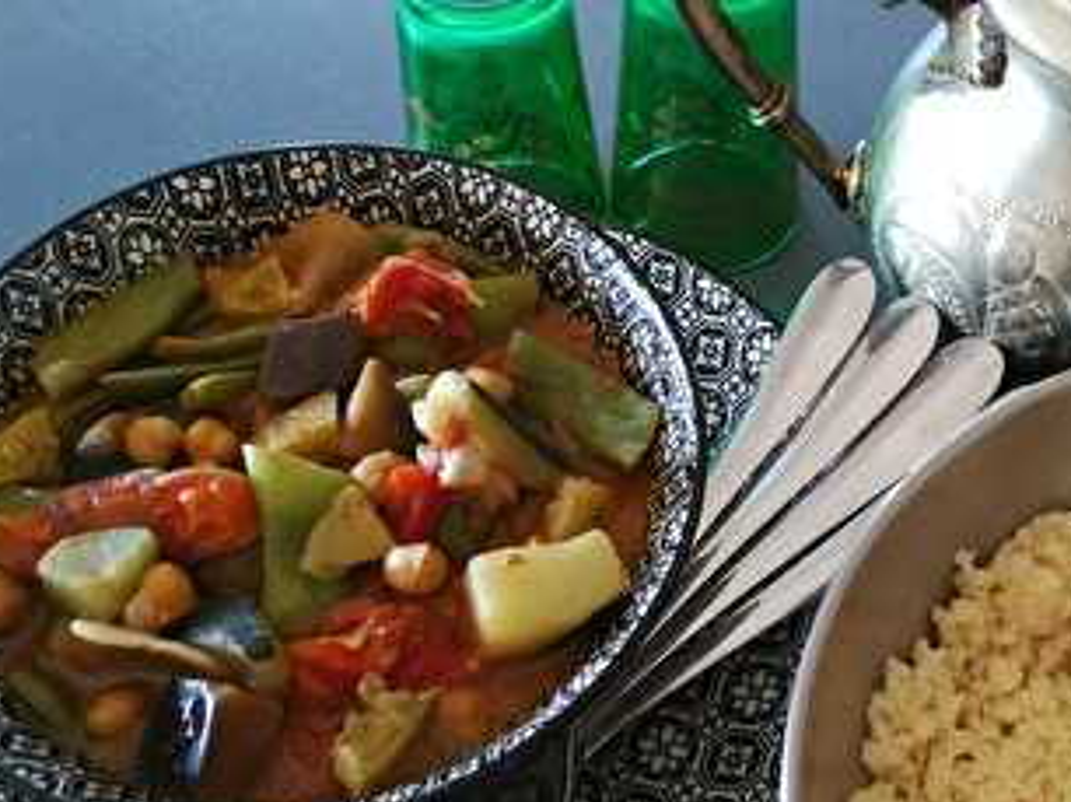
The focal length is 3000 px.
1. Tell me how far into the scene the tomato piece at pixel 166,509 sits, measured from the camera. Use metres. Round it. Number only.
0.57
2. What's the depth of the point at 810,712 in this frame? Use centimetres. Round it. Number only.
54
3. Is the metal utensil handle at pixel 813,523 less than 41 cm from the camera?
No
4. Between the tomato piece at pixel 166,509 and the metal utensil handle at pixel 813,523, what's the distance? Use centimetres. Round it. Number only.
13
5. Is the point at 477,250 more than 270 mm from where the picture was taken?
Yes
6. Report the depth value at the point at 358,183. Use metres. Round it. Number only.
0.62
